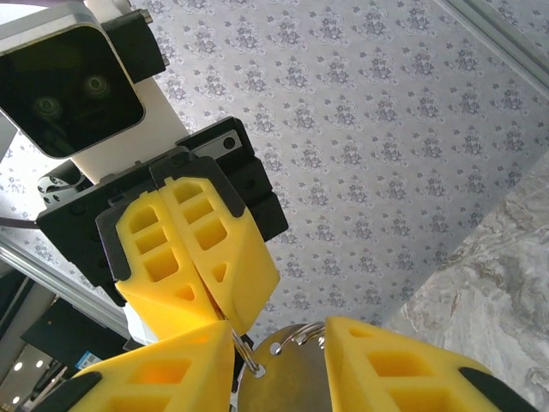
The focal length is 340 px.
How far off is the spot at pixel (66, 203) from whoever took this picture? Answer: 14cm.
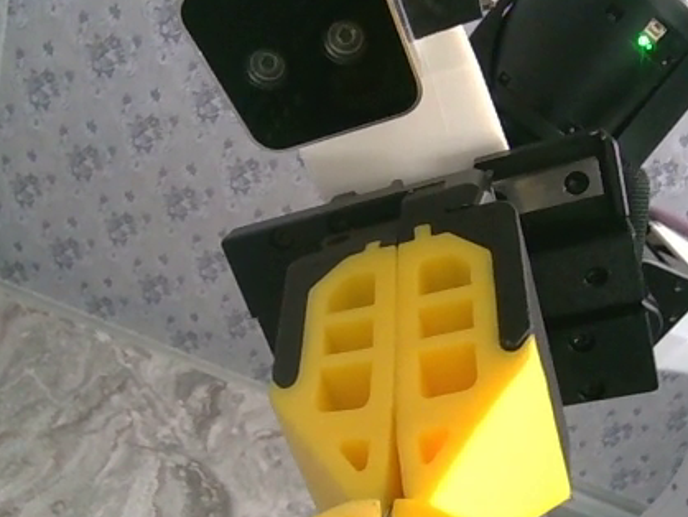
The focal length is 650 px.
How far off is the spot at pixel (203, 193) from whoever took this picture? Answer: 76cm.
